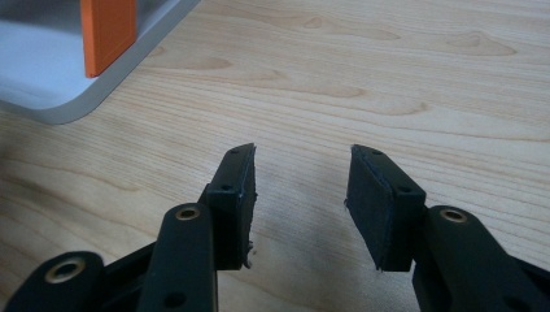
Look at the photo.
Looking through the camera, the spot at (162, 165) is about 0.14 m away.
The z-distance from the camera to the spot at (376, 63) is 0.17 m.
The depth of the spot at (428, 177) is 0.13 m.
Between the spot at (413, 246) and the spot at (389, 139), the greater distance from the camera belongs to the spot at (389, 139).
